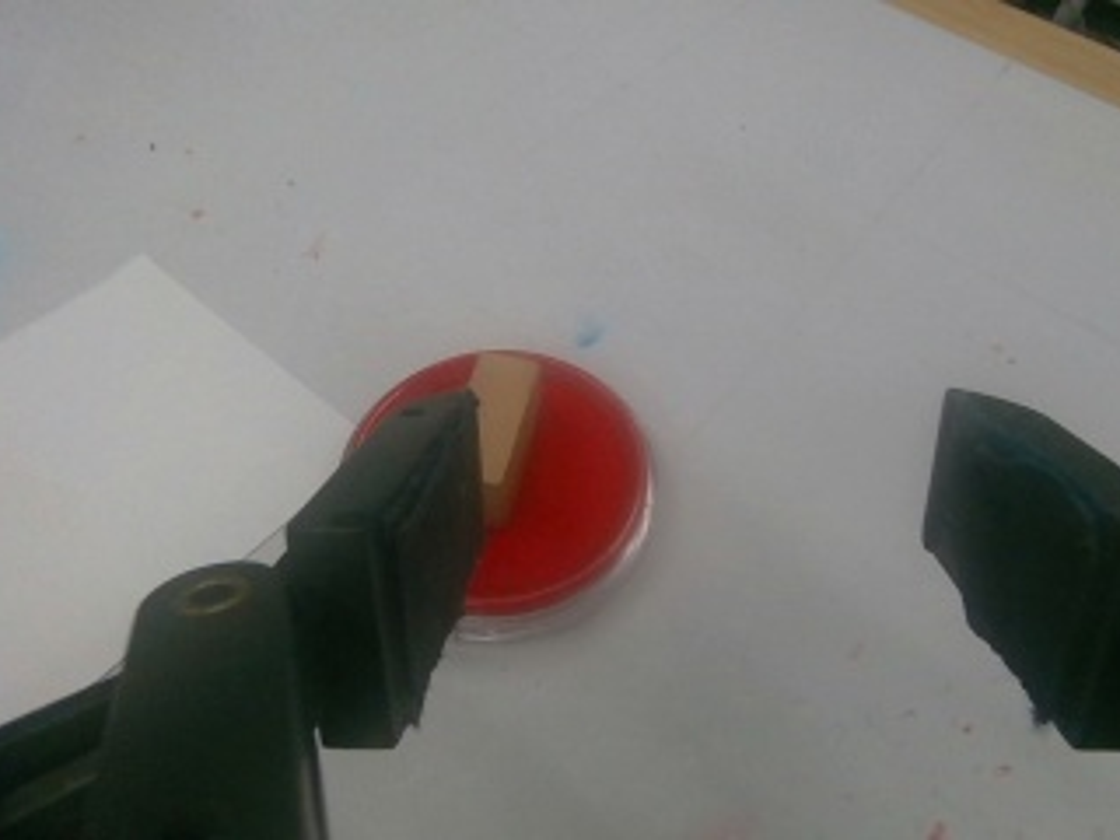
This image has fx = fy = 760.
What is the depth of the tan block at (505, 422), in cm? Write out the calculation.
True span ≈ 4.1 cm
Endpoints: (505, 351), (505, 516)
Span in pixels = 516 - 351 = 165 px
Distance = focal length × true span / span in pixels = 760 × 4.1 / 165 = 18.9 cm
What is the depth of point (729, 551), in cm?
20.3
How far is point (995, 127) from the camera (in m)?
0.328
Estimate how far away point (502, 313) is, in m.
0.241
